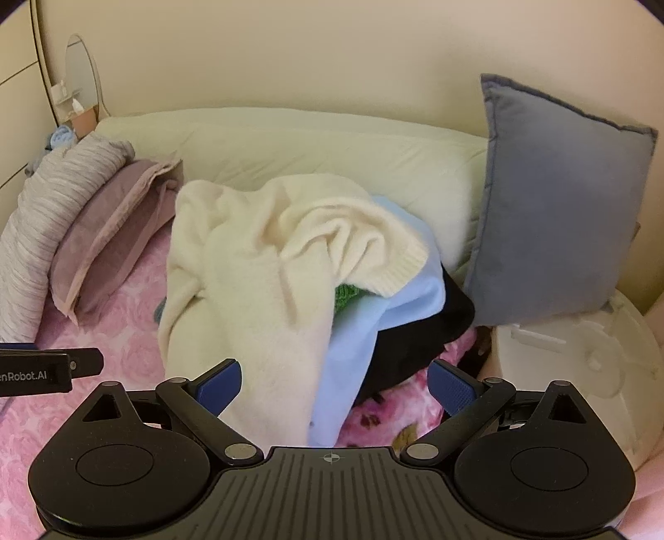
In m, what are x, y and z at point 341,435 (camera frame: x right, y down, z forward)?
(0.018, 0.207, 0.401)

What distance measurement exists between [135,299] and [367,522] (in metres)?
0.735

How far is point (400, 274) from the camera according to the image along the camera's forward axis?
1.008 ft

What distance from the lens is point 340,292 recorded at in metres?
0.317

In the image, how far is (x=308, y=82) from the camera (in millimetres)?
595

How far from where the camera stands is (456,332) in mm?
442

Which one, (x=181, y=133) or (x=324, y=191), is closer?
(x=324, y=191)

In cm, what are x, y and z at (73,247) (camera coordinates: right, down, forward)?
(-58.7, -9.3, 53.0)

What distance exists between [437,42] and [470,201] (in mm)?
329

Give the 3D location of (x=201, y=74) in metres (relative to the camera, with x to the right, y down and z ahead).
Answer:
(-0.367, -0.617, 0.682)

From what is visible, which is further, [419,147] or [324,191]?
[419,147]

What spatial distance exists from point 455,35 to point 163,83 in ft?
2.899

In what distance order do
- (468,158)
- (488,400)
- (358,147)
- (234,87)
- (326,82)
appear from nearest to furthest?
(488,400) → (468,158) → (358,147) → (326,82) → (234,87)

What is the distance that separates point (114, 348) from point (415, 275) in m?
0.607

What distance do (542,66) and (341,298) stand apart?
0.564 m

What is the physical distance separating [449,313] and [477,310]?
8.5 centimetres

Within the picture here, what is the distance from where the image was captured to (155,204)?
689 millimetres

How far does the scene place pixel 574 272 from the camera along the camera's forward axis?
0.411 metres

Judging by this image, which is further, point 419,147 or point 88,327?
point 88,327

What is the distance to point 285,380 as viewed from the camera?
0.807ft

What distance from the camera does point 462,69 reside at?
0.440 m

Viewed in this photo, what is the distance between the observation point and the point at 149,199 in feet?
2.213

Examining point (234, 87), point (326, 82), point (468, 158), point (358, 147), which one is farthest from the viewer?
point (234, 87)
